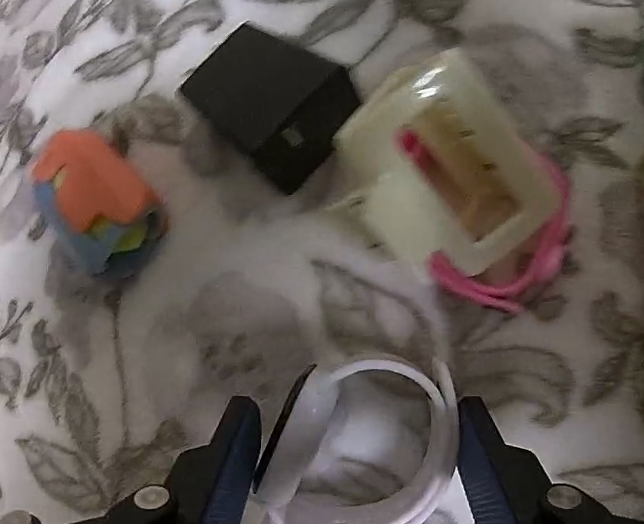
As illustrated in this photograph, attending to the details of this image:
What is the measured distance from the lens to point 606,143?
5.21 inches

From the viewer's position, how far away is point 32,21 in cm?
25.2

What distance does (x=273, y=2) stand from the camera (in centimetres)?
18.4

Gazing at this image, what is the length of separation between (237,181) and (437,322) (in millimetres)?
85

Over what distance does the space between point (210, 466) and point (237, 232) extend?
0.091 m

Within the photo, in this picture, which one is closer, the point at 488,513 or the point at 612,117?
the point at 488,513

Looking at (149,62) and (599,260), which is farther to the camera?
(149,62)

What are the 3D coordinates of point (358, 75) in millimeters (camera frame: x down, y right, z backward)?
(-68, 13, -163)

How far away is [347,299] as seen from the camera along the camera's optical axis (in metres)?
0.144

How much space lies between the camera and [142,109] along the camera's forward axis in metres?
0.188

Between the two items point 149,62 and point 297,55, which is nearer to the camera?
point 297,55

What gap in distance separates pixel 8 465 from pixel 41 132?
165 mm

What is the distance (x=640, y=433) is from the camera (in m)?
0.109

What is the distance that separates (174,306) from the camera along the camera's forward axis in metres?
0.160

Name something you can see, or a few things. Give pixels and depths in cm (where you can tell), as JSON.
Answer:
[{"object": "orange-and-blue toy", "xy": [100, 201], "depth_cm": 15.8}, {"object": "black box", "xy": [275, 105], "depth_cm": 13.5}, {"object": "pink watch", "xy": [513, 267], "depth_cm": 12.7}, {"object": "white watch band", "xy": [378, 465]}]

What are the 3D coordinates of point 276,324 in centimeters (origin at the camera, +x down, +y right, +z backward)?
(2.0, -1.4, -14.8)

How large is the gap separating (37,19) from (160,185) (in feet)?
0.681

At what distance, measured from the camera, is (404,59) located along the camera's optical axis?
0.160 m
